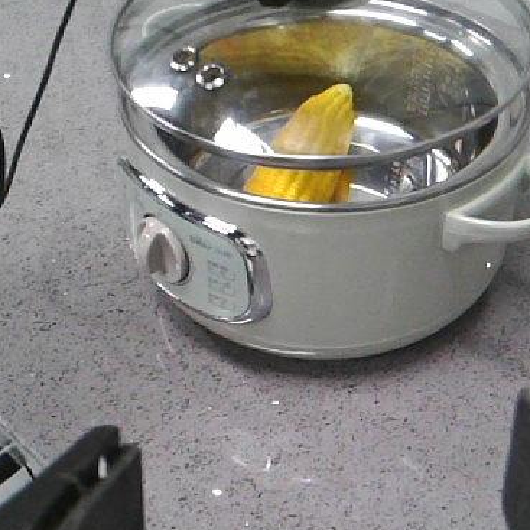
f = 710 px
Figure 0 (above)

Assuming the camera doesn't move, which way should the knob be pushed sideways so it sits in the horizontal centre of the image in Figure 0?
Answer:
right
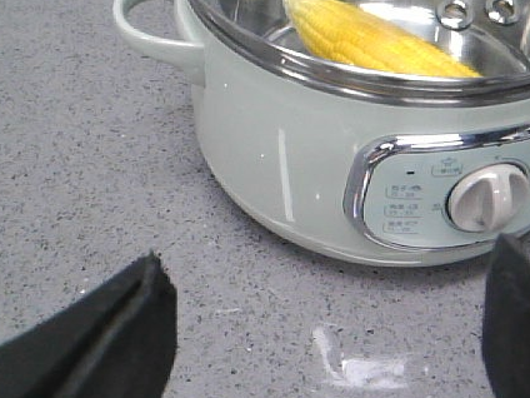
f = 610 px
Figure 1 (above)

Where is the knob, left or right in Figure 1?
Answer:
right
